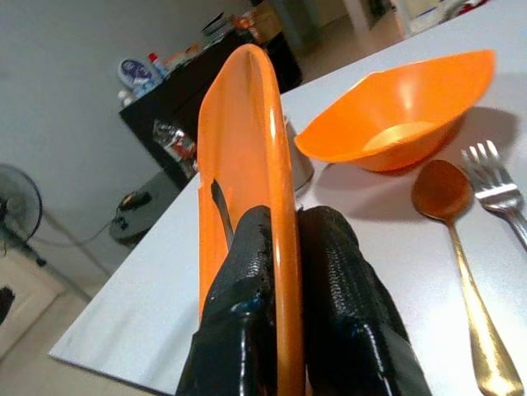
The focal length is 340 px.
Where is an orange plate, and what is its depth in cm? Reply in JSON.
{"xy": [389, 123], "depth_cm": 37.9}
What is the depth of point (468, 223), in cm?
23.3
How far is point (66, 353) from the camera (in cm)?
42.3
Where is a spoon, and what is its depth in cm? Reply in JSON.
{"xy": [441, 191], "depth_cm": 26.2}
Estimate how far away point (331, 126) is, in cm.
38.6
